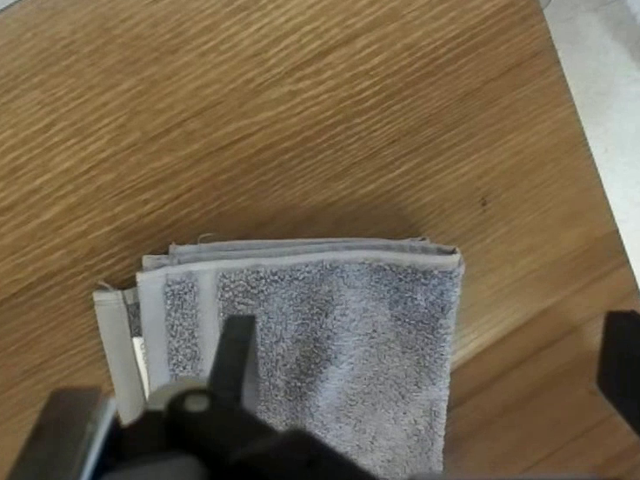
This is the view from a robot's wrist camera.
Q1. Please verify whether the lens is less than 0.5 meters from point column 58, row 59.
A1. yes

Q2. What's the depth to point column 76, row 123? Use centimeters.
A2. 29.6 centimeters

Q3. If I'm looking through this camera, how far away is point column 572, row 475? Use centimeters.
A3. 40.7 centimeters

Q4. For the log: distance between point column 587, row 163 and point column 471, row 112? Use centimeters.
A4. 7.7 centimeters

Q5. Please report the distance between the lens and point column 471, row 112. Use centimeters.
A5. 33.4 centimeters

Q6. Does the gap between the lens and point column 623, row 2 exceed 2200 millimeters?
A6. no

